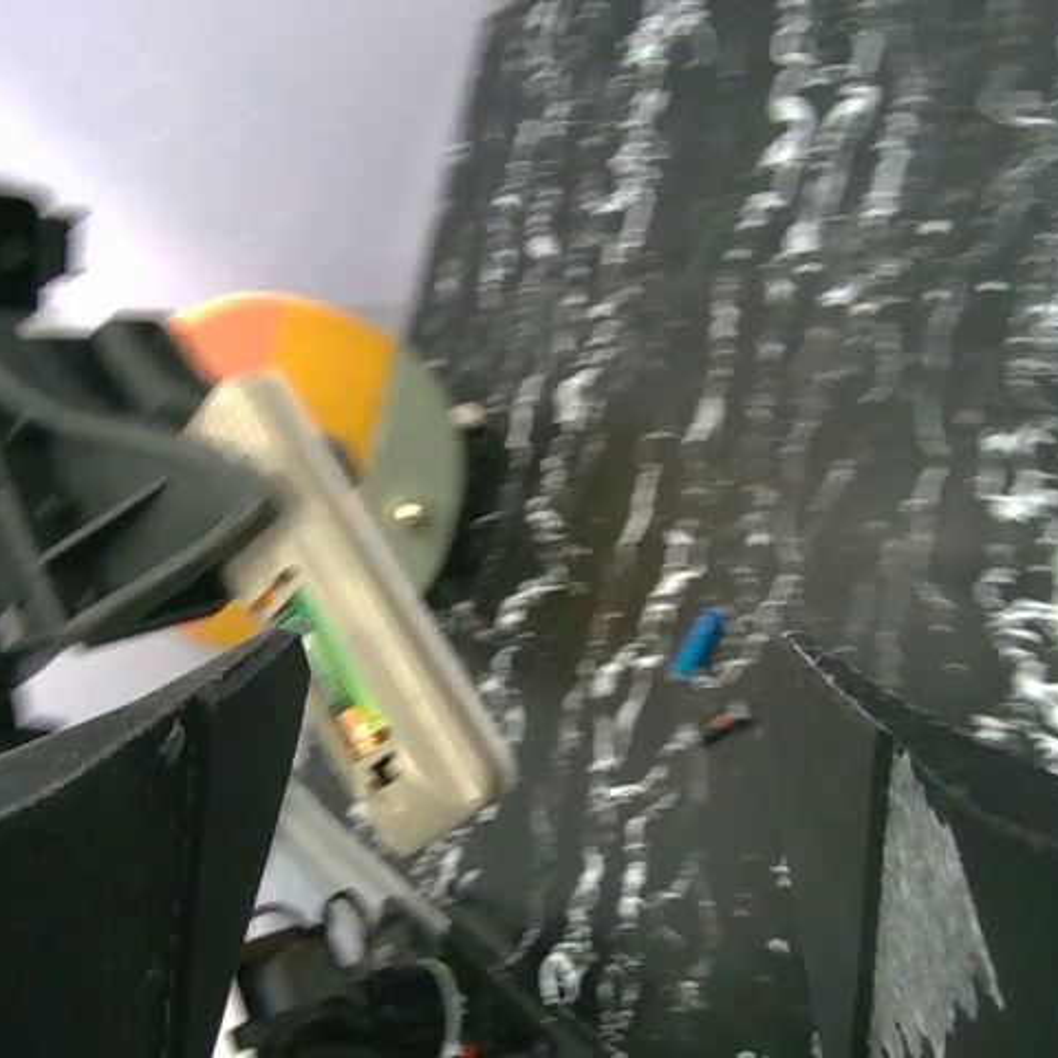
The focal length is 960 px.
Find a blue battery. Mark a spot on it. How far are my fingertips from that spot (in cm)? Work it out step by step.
Where the fingertips would meet: at (526, 652), depth ≈ 14.9 cm
Blue battery: at (702, 640), depth ≈ 51.0 cm
Ahead = object depth − fingertip depth = 51.0 − 14.9 = 36.1 cm
Right of the fingertips ≈ 7.4 cm
Down from the fingertips ≈ 3.6 cm
Total distance = √(ahead² + right² + down²) = √(36.1² + 7.4² + 3.6²) = 37.0 cm
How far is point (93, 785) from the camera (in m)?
0.086
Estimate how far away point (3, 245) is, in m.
0.301
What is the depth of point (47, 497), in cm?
27.0
